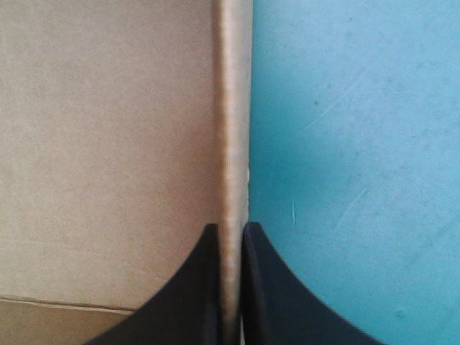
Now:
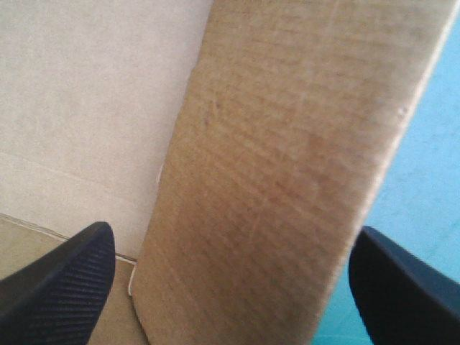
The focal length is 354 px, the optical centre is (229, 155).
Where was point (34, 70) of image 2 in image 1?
out of view
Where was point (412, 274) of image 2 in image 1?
on the gripper
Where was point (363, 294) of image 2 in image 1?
on the gripper
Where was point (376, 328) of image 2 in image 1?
on the gripper
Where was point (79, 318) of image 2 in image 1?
on the gripper
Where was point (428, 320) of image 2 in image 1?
on the gripper
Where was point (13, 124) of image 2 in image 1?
out of view
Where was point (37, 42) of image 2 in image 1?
out of view
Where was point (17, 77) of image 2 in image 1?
out of view
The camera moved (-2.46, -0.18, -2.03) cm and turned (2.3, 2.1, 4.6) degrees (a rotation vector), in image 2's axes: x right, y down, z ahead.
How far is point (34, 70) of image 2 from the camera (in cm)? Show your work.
In image 1: out of view, so can't triangulate
Estimated depth ~ 19.6 cm
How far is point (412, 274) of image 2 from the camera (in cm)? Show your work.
In image 1: it moves with the camera, so can't triangulate
Estimated depth ~ 8.8 cm
